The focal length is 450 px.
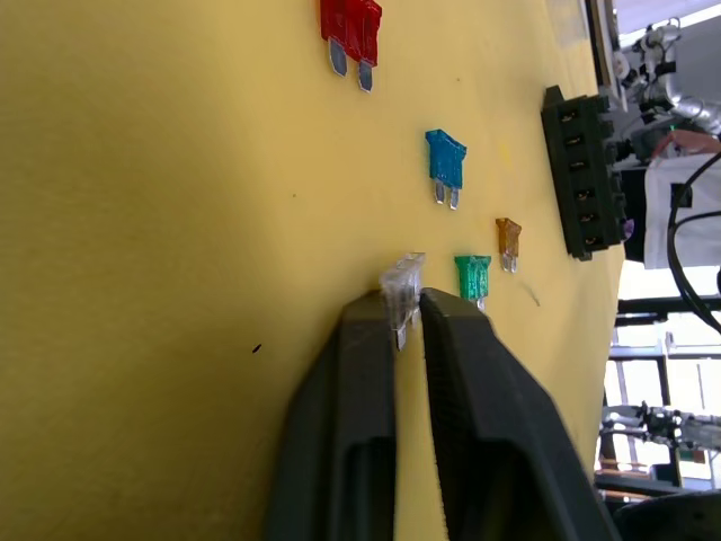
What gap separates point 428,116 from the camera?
131 millimetres

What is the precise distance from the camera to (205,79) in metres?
0.068

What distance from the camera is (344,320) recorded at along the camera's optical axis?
0.081 metres

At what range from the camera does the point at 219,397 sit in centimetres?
6.2

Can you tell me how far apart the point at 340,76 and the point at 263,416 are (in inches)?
2.79

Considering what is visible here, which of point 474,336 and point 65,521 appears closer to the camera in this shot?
point 65,521

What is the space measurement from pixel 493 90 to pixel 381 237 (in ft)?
0.402

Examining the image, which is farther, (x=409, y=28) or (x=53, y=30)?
(x=409, y=28)

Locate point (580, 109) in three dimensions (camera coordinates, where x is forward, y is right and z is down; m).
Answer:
(0.254, 0.126, -0.090)

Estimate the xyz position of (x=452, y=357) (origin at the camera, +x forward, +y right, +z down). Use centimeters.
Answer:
(7.0, 1.4, 1.5)

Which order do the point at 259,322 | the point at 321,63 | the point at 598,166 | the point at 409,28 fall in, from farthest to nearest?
the point at 598,166, the point at 409,28, the point at 321,63, the point at 259,322

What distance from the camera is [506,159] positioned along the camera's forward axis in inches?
7.52

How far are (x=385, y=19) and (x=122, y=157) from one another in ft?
0.286

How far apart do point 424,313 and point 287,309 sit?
0.032 meters

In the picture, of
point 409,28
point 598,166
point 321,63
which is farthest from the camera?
point 598,166

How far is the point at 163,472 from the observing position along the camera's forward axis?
2.20 inches

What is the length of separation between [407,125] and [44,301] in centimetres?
9.5

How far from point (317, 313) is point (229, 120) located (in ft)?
0.116

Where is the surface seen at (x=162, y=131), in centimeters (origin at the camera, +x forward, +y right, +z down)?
(6.1, -2.8, -1.9)

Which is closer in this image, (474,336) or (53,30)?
(53,30)

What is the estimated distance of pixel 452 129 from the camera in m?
0.145

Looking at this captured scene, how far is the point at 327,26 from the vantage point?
92 mm

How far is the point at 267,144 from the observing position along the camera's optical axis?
0.076m
